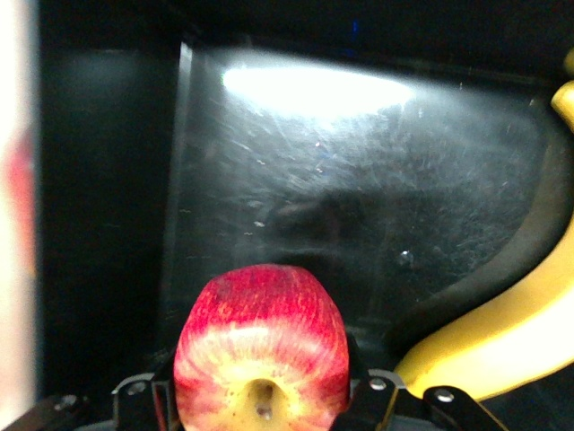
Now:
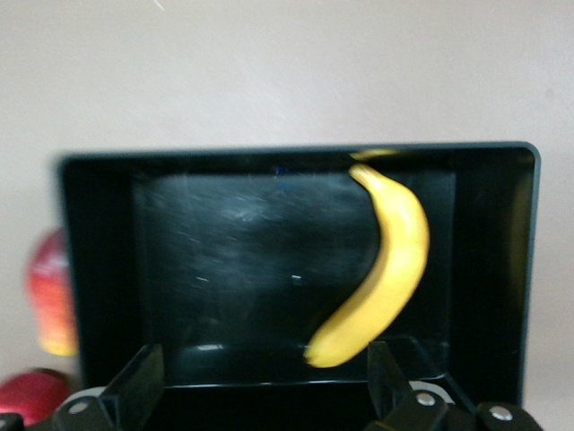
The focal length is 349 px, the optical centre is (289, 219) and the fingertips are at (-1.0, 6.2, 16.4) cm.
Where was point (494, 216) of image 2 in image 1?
out of view
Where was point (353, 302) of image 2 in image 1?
[505, 313]
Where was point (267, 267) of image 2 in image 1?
[366, 228]
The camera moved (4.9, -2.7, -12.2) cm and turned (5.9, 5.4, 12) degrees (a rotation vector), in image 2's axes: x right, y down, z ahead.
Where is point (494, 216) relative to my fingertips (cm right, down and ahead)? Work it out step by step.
In image 1: out of view, so can't triangulate
Estimated depth ≈ 27.7 cm
Right of the camera = (x − centre x) × depth ÷ focal length = (494 − 289) × 27.7 ÷ 349 = 16.3 cm
Down from the camera = (y − centre y) × depth ÷ focal length = (216 − 219) × 27.7 ÷ 349 = -0.2 cm
From the fingertips = (right, down, depth) − fingertips = (16.3, -0.2, 27.7) − (-1.0, 6.2, 16.4) = (17.3, -6.4, 11.3) cm
Is that point where the fingertips would close? no
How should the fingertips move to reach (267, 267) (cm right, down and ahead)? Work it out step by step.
In image 1: (366, 228)
Lens distortion: small
Corrected for the turn = (366, 228) rotated by (-5.9, -5.4, -12) degrees = (337, 251)
Shift in x = 337 − 267 = 70 px
Pixels from centre = 337 − 289 = 48 px
Depth = (focal length × move right − pixels from centre × move ahead) ÷ shift = (349 × 4.9 − 48 × (-12.2)) ÷ 70 = (1710.1 − (-585.6)) ÷ 70 = 2295.7 ÷ 70 = 32.8 cm
Right of the camera = (x − centre x) × depth ÷ focal length = (267 − 289) × 32.8 ÷ 349 = -2.1 cm
Down from the camera = (y − centre y) × depth ÷ focal length = (267 − 219) × 32.8 ÷ 349 = 4.5 cm
From the fingertips = (right, down, depth) − fingertips = (-2.1, 4.5, 32.8) − (-1.0, 6.2, 16.4) = (-1.1, -1.7, 16.4) cm
Is that point where the fingertips would close? no
